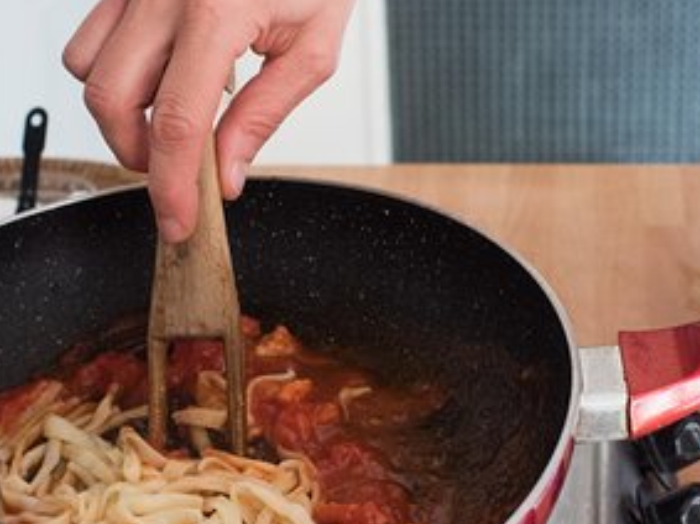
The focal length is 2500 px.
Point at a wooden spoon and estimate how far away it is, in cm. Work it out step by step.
Position in the image: (196, 307)
Opposite edges: (162, 448), (211, 134)
Size in pixels = sqrt((211 - 162)**2 + (448 - 134)**2) = 318 px
Real size ~ 11.6 cm
Distance from the camera = focal length * real size / size in pixels = 2500 * 11.6 / 318 = 91.2 cm
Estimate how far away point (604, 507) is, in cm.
91.1
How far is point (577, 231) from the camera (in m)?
1.178
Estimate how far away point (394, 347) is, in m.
0.997
